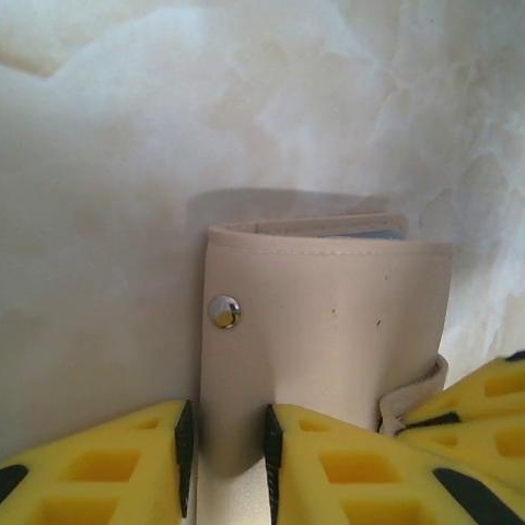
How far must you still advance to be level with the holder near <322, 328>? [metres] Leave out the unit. 0.009
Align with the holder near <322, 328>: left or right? right
